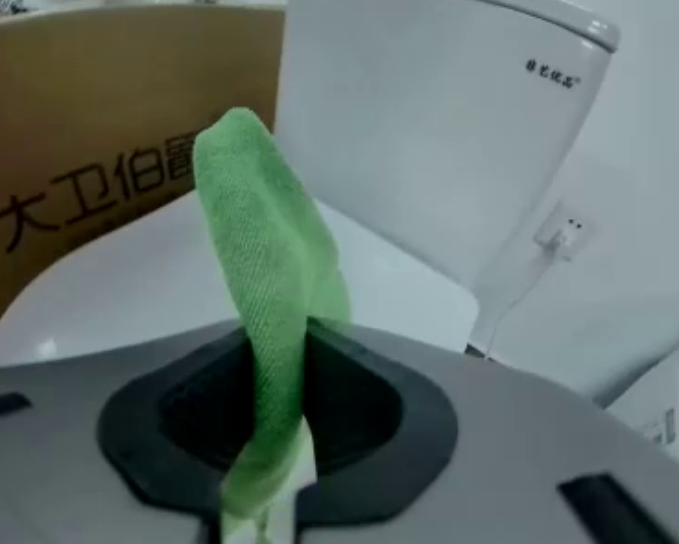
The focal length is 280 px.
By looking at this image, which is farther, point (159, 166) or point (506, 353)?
point (506, 353)

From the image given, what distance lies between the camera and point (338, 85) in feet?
0.87

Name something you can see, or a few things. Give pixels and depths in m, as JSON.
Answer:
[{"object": "green cloth", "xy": [262, 260], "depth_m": 0.098}, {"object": "white cistern", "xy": [438, 111], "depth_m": 0.236}]

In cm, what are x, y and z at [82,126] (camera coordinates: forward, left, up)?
(20.5, 29.6, 14.9)

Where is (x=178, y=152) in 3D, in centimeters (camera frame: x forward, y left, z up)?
(34.7, 24.5, 17.2)

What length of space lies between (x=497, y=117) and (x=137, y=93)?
1.334 ft

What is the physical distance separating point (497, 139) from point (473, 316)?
180 millimetres

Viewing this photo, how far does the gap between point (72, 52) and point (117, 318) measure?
27.9 centimetres

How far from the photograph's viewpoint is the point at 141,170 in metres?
0.31

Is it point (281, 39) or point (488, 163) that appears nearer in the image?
point (488, 163)

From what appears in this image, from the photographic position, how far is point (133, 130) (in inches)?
10.45

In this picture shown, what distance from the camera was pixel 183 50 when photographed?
24.5 centimetres

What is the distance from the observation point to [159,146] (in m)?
0.31

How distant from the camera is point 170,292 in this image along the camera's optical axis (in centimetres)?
24.0

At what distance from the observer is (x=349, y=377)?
0.09 m

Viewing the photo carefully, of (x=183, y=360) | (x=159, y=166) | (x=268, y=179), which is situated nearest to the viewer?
(x=183, y=360)

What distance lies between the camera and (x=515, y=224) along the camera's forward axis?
269 millimetres

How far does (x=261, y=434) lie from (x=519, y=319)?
613mm
